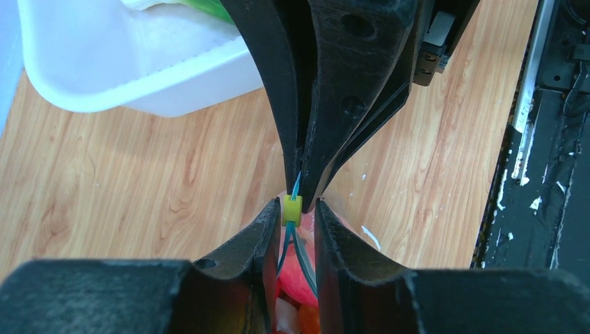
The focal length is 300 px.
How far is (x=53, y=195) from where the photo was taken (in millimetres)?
447

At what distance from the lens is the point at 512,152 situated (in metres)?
0.332

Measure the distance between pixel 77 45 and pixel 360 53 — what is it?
404mm

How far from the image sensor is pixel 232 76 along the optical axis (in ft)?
1.037

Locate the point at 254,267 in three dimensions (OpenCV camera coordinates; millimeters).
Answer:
(-11, 24, 73)

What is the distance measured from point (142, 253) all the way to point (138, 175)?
10.8 cm

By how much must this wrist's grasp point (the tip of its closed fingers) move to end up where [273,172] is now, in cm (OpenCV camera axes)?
(-3.3, -1.4, 23.4)

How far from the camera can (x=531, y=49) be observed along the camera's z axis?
0.339 m

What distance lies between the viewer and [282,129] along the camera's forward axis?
0.120 meters

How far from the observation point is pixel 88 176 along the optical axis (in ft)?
1.436

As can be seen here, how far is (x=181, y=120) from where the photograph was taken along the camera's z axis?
1.365ft

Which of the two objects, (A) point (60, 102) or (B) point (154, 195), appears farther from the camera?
(B) point (154, 195)

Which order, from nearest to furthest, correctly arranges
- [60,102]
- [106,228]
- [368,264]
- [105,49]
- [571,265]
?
[368,264] < [60,102] < [571,265] < [105,49] < [106,228]

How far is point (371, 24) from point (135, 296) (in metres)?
0.062

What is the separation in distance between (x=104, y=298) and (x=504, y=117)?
1.321 ft

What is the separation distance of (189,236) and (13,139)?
344 millimetres

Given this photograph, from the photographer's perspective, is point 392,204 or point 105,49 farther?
point 105,49

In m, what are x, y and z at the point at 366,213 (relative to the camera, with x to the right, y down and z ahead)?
(0.078, 0.052, 0.357)

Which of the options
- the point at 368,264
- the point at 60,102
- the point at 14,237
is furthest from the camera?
the point at 14,237

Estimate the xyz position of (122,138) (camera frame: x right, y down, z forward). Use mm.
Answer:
(-258, -46, 432)

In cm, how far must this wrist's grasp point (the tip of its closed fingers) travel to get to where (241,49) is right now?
15.7

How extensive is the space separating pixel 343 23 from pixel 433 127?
1.053 feet

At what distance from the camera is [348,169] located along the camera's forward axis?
365 mm

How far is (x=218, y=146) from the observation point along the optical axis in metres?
0.401

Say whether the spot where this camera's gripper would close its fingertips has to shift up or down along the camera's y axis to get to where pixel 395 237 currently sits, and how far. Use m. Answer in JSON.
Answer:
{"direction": "down", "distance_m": 0.061}

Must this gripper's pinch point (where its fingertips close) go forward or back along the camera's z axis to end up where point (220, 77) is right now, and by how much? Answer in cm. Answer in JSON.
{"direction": "forward", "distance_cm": 16.1}

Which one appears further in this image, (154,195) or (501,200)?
(154,195)
